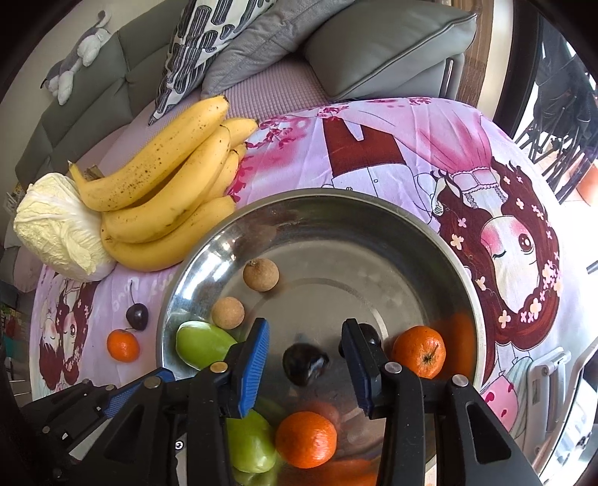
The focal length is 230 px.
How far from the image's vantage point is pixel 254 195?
0.228 metres

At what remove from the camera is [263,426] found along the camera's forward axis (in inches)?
4.74

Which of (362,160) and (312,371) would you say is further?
(362,160)

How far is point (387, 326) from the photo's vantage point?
154mm

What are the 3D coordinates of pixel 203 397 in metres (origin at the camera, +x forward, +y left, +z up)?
(0.061, 0.033, -0.044)

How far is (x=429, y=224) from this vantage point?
0.172 m

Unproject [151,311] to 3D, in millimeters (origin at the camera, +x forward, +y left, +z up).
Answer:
(199, 158, -50)

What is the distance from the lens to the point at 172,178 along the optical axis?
17.9cm

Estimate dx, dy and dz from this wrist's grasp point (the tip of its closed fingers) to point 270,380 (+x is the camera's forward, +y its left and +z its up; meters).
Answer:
(0.026, 0.026, -0.051)

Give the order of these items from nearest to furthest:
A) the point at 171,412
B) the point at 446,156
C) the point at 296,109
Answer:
the point at 171,412, the point at 446,156, the point at 296,109

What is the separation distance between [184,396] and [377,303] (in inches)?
5.47

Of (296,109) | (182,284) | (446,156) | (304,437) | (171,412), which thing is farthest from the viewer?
(296,109)

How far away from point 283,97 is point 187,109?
235mm

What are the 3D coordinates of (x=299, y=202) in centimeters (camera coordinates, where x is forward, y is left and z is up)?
(17.2, 0.2, 4.7)

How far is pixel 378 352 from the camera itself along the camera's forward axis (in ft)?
0.296

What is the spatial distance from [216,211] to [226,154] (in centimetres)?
5.6

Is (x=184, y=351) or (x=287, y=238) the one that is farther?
(x=287, y=238)

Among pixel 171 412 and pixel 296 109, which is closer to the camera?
pixel 171 412

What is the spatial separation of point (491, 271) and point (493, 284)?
0.011 metres

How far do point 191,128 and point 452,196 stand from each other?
0.243 meters

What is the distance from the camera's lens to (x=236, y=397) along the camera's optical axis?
6.8cm

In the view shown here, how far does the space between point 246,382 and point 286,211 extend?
134 mm

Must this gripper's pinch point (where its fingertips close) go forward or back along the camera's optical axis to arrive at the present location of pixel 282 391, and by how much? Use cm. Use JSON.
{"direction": "forward", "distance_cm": 2.1}

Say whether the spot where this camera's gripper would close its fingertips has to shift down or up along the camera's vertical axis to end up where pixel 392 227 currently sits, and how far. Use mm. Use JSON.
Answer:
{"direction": "up", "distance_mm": 63}

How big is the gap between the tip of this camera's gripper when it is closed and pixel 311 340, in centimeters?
3.9

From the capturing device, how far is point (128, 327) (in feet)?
0.641

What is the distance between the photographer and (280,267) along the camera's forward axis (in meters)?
0.187
